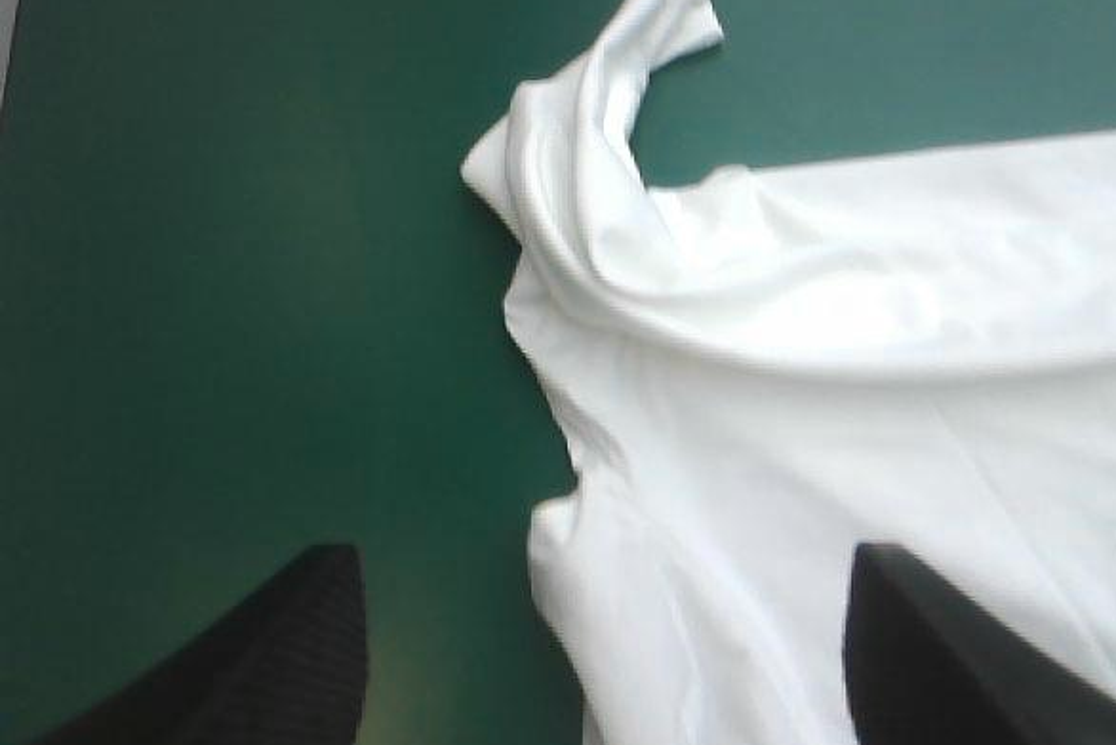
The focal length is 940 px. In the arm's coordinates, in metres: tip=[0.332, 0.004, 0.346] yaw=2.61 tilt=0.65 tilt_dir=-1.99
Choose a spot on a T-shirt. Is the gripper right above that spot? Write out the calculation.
T-shirt: at (941, 351)
Spot straight below the gripper: (668, 623)
Gap right in the picture ≈ 0.116 m
Gap up in the picture ≈ 0.105 m
Picture right, in the arm's axes = (cos(yaw), sin(yaw)) = (cos(2.61), sin(2.61)) = (-0.862, 0.507)
Picture up, in the arm's axes = (-sin(yaw), cos(yaw)) = (-0.507, -0.862)
Move = gap right × picture right + gap up × picture up = 0.116 × (-0.862, 0.507) + 0.105 × (-0.507, -0.862) = (-0.153, -0.032) m
Goal = tip + move = (0.332, 0.004) + (-0.153, -0.032) = (0.179, -0.028) m
Distance to move = √((-0.153)² + (-0.032)²) = 0.156 m
Lined up (within 0.02 m)? 0.156 ≥ 0.02, so no
